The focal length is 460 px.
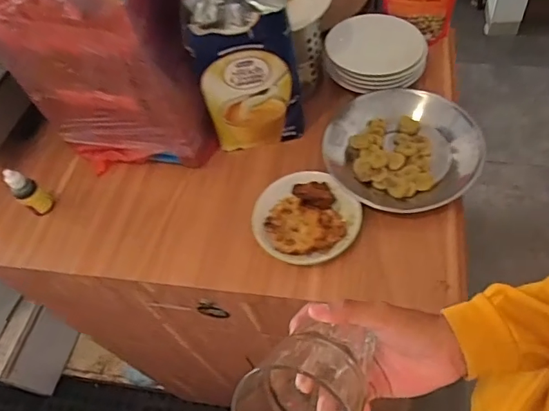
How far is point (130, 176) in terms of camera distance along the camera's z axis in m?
0.67

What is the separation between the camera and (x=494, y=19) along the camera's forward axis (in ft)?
6.62

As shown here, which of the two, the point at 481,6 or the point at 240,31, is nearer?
the point at 240,31

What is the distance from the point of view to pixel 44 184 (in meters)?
0.74

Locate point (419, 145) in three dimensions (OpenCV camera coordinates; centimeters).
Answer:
(20.3, -8.5, 62.2)

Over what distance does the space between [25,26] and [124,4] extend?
0.13m

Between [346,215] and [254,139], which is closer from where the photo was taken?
[346,215]

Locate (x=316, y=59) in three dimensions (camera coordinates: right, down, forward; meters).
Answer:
(0.063, -0.220, 0.675)

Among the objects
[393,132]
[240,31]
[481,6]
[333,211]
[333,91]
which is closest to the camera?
[240,31]

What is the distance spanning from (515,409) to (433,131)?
0.37 metres

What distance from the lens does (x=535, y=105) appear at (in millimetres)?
1883

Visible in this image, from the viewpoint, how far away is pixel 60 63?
552 mm

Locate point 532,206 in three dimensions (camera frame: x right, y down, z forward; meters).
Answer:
(0.945, 0.004, 1.606)

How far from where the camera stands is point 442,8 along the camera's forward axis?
0.70 metres

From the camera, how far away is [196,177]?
0.67 metres

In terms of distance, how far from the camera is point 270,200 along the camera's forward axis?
59.6cm

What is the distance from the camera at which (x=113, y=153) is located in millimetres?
683

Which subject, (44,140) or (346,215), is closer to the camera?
(346,215)

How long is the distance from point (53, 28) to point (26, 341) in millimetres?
1198

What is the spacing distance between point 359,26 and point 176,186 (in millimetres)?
392

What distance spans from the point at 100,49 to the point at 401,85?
404 millimetres

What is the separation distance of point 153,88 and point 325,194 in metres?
0.25

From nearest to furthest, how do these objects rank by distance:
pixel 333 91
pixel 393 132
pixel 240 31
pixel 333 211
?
1. pixel 240 31
2. pixel 333 211
3. pixel 393 132
4. pixel 333 91
